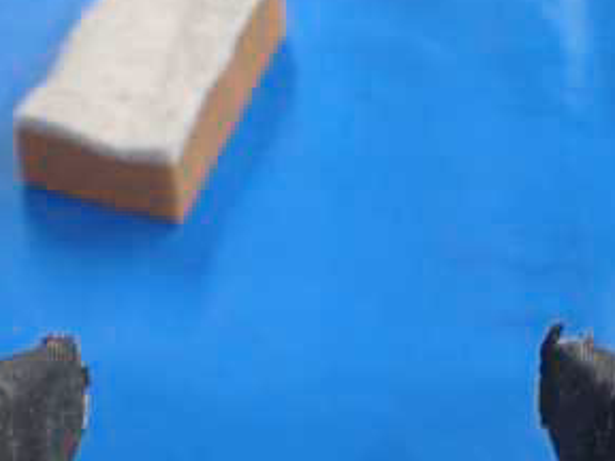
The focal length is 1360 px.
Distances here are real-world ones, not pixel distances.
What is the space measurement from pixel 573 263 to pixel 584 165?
46 millimetres

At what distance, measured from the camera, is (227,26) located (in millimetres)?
461

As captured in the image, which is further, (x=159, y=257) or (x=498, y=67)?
(x=498, y=67)

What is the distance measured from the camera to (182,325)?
412mm

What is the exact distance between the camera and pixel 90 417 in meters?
0.39

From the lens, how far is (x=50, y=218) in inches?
17.27

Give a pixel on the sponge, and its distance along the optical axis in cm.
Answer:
(156, 73), 44.5 cm

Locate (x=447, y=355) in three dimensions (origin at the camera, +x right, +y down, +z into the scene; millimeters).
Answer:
(42, 37, 406)

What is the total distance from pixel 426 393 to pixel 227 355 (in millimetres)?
60

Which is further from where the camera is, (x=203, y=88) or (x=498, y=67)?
(x=498, y=67)

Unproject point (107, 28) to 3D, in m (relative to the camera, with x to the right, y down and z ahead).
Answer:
(-0.066, -0.067, 0.455)

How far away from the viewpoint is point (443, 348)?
408 mm

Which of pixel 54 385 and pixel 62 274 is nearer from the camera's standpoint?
pixel 54 385

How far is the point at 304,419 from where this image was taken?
389 mm

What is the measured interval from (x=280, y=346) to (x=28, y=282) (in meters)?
0.08

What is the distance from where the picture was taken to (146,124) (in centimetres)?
42.7

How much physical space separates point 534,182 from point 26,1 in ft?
0.67

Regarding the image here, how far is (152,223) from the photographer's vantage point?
44.1 cm
